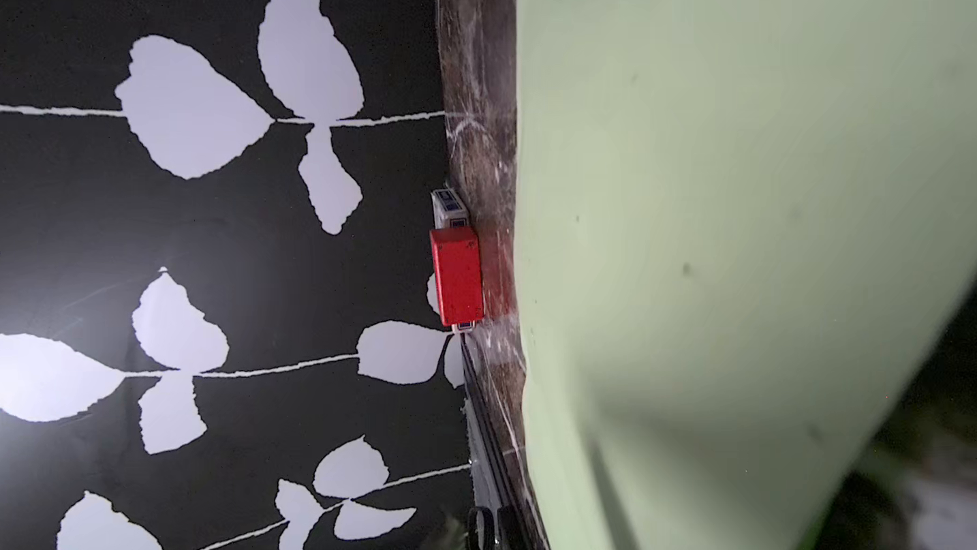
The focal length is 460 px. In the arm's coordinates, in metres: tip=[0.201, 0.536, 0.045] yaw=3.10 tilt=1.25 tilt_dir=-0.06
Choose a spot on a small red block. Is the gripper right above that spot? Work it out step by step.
Small red block: pixel (456, 249)
Going straight down, the gripper lands at: (670, 494)
Offset right in the image ≈ -0.222 m
Offset up in the image ≈ -0.032 m (as if seen from straight overhead; perspective puts the point's pixel above the landing spot)
Image right, in the arm's axes = (cos(yaw), sin(yaw)) = (cos(3.10), sin(3.10)) = (-0.999, 0.042)
Image up, in the arm's axes = (-sin(yaw), cos(yaw)) = (-0.042, -0.999)
Move = offset right × image right + offset up × image up = -0.222 × (-0.999, 0.042) + (-0.032) × (-0.042, -0.999) = (0.223, 0.023) m
Target = tip + move = (0.201, 0.536) + (0.223, 0.023) = (0.424, 0.559) m
Distance to move = √(0.223² + 0.023²) = 0.224 m
Lined up (within 0.02 m)? 0.224 ≥ 0.02, so no
